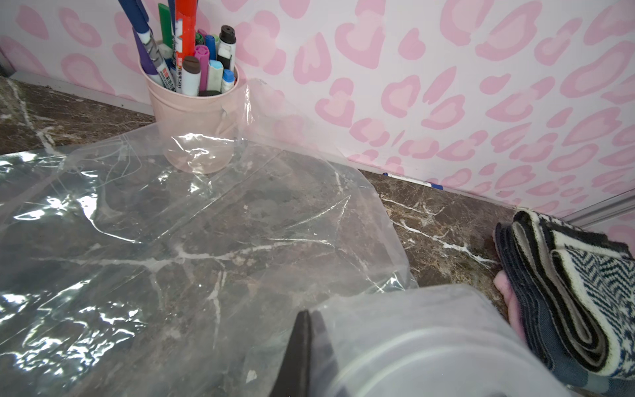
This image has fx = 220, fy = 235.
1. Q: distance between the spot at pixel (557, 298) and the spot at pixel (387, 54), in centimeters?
39.9
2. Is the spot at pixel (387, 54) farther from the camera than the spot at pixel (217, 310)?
yes
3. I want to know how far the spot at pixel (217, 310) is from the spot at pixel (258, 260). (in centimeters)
6.4
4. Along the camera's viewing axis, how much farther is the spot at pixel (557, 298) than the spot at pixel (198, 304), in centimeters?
8.3
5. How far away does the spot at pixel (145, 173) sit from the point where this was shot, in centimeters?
28.0
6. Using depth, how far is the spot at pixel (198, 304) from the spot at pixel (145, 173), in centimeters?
16.9
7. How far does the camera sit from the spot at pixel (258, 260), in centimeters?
27.2
